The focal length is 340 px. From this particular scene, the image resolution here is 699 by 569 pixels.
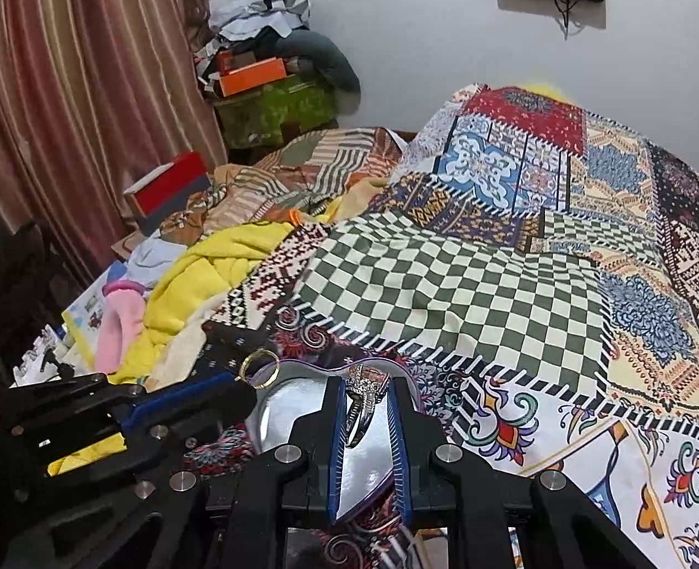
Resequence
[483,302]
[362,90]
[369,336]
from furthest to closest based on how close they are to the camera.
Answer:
[362,90], [369,336], [483,302]

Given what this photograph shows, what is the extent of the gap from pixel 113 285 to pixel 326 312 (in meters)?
0.508

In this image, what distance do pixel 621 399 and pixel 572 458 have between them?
54 millimetres

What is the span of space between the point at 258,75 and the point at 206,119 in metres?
0.433

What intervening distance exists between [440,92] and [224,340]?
143.8cm

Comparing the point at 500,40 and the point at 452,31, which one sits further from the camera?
the point at 452,31

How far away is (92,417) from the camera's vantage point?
102 millimetres

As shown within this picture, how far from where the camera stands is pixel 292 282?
1.000ft

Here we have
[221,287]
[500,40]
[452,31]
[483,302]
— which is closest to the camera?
[483,302]

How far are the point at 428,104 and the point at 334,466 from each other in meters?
1.584

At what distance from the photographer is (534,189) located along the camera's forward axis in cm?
45.0

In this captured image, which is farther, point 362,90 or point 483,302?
point 362,90

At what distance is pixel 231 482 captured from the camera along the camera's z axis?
0.216 feet

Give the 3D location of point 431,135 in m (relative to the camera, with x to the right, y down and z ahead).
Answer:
(0.142, -0.264, 0.549)

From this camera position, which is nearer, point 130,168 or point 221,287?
point 221,287

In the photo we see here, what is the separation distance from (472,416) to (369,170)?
800mm

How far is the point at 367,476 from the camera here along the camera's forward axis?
15.2 centimetres

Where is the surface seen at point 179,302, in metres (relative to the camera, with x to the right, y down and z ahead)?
(-0.220, 0.021, 0.400)

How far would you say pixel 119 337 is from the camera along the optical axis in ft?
1.686

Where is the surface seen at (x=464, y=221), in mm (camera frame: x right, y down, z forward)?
(148, -83, 418)

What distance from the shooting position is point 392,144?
2.922 ft

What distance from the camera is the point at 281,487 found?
2.57 inches

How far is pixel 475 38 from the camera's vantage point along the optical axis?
101.9 cm
